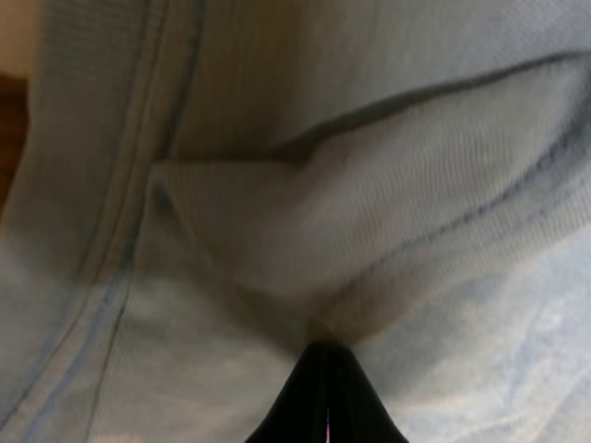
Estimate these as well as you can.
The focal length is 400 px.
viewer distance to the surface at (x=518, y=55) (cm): 7
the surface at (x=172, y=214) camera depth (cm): 8
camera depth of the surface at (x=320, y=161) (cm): 7
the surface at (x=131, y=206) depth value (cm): 8
